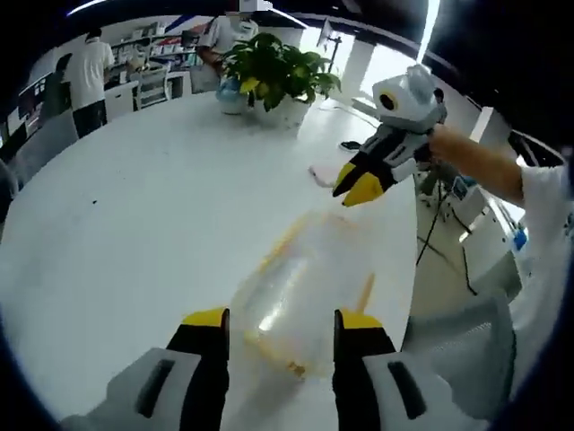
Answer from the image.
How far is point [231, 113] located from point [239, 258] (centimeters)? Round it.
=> approximately 61 cm
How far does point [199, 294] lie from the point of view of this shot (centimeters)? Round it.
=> approximately 20 cm
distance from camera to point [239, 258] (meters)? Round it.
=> approximately 0.25 m
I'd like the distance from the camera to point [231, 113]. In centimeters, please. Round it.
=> approximately 62 cm
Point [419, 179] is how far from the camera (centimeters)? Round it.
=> approximately 246 cm
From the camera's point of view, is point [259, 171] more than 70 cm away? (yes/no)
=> no
